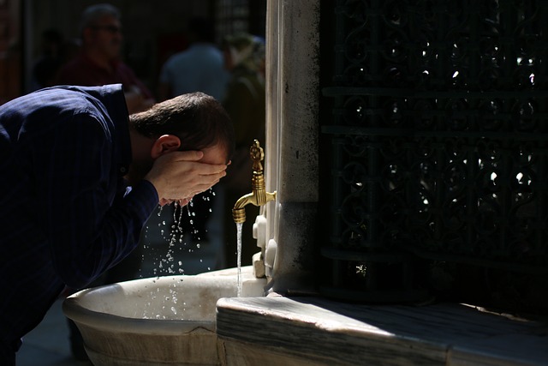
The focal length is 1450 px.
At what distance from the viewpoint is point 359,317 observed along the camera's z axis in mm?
3933

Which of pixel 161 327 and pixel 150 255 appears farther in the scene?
pixel 150 255

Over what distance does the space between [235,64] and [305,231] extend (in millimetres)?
5560

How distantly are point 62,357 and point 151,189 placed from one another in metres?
3.89

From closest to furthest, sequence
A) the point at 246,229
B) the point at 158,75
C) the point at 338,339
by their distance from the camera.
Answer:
1. the point at 338,339
2. the point at 246,229
3. the point at 158,75

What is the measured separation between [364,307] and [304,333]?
1.42 ft

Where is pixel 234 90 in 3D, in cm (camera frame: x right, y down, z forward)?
(-26, -60, 950)

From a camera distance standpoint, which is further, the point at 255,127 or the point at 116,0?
the point at 116,0

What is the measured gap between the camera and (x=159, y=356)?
4.26 metres

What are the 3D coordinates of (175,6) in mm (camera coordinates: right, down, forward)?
(-1370, -2464, 20303)

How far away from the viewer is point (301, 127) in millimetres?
4506

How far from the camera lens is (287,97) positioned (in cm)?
450

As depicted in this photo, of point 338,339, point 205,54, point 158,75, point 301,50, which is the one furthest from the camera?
point 158,75

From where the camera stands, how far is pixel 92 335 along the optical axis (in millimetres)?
4370

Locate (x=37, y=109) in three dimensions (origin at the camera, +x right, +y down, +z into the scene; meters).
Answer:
(-0.59, -0.18, 3.62)

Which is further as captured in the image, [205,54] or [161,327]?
[205,54]

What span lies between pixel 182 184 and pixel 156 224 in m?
10.7

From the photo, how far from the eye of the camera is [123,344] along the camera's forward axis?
4.25m

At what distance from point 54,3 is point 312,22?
15.7m

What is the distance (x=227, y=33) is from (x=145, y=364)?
16131 mm

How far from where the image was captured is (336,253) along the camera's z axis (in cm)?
434

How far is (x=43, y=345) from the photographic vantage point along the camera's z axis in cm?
792

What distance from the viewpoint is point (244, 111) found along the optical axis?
9371 mm
